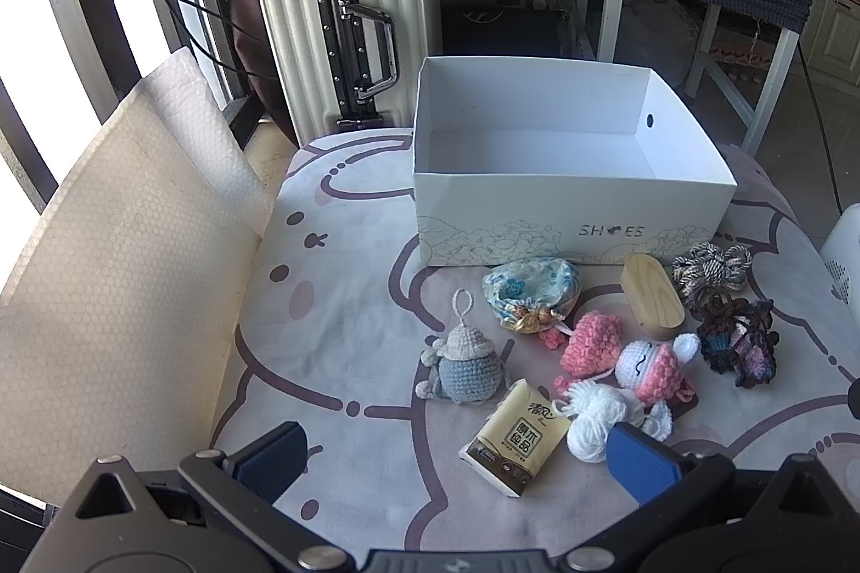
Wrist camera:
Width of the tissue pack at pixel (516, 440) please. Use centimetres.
7.4 centimetres wide.
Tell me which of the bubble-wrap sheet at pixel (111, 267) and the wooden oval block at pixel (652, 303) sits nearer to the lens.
Closer: the bubble-wrap sheet
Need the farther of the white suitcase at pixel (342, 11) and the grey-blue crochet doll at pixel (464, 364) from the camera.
The white suitcase is deeper.
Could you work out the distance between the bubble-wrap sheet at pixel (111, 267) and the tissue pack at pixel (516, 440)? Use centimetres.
Just about 35.1 centimetres.
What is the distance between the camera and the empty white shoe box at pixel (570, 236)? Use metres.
Roughly 0.411 metres.
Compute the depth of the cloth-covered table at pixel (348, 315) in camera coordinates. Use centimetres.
Looks like 42.6 centimetres.
